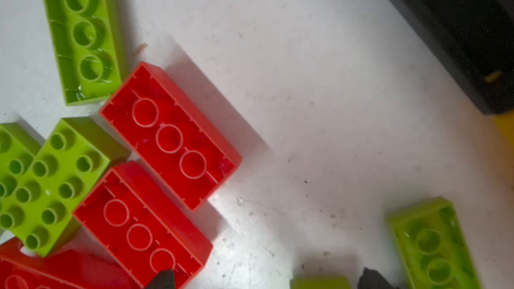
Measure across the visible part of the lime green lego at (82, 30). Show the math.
Real size ≈ 3.4 cm
Edge pixels: (51, 37), (119, 23)
Size in the image = sqrt((119 - 51)^2 + (37 - 23)^2) = 69 px
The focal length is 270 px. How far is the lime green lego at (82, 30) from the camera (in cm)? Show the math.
Distance from the camera = focal length * real size / size in the image = 270 * 3.4 / 69 = 13.3 cm
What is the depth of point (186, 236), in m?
0.138
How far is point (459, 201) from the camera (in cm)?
14.4
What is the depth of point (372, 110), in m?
0.142
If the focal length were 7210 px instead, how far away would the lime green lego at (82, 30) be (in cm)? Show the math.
Distance from the camera = focal length * real size / size in the image = 7210 * 3.4 / 69 = 355.3 cm
